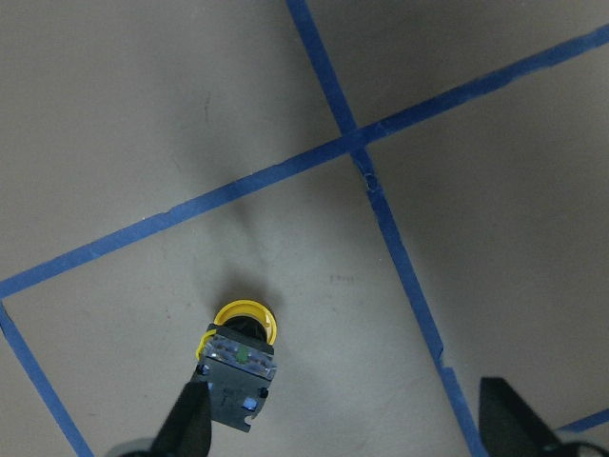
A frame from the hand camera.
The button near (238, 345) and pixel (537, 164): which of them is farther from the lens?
pixel (537, 164)
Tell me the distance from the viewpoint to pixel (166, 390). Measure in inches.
11.2
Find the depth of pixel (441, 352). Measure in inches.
11.2
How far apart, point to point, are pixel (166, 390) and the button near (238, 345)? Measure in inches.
3.8
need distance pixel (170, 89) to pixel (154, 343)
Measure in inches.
6.1
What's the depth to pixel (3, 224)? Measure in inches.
10.2
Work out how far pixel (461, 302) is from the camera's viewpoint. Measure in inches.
11.0
